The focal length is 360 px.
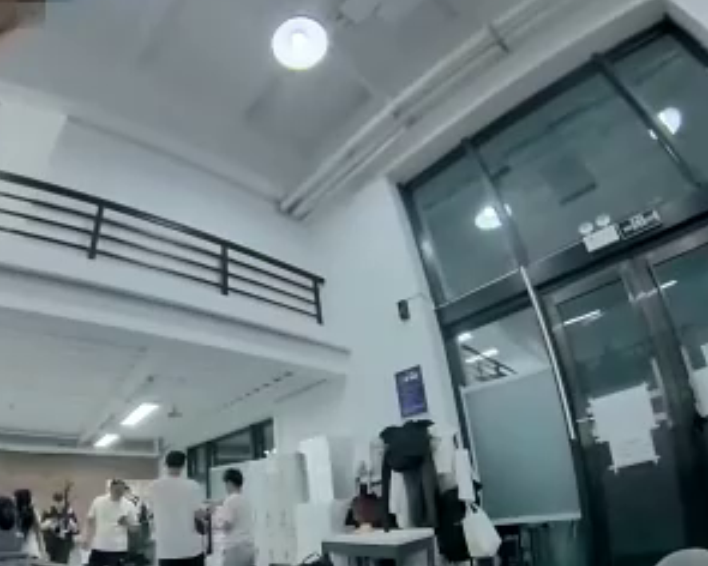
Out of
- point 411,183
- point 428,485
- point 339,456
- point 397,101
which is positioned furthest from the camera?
point 411,183

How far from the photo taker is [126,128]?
349.8 centimetres

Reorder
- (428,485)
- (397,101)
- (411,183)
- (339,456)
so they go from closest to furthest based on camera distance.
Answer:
1. (428,485)
2. (339,456)
3. (397,101)
4. (411,183)

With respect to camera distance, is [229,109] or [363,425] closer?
[363,425]

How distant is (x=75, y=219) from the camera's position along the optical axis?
2.58 meters

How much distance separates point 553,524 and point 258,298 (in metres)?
3.35

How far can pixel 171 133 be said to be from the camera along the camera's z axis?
3.98m

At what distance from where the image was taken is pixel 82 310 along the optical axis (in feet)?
6.62

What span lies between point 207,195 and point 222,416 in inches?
114.39

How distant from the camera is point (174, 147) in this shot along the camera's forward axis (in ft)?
12.63

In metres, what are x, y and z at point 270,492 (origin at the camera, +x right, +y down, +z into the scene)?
(-0.849, 2.241, 3.391)

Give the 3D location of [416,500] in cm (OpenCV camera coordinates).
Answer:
(54.1, 159.1, 245.4)

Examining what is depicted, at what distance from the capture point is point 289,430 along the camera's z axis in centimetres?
407.4

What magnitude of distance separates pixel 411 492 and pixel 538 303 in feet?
6.21

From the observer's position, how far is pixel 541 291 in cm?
313.1

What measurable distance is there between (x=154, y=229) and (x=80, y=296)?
3.992 ft

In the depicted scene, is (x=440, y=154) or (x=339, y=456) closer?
(x=339, y=456)

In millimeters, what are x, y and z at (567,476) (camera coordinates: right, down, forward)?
(1723, 1343, 2445)

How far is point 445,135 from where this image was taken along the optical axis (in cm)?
412.0

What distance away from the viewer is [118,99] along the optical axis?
3520 mm

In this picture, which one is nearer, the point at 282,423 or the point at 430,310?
the point at 430,310

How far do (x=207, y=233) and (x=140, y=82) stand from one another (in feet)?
6.64

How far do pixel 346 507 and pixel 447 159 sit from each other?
3.87m
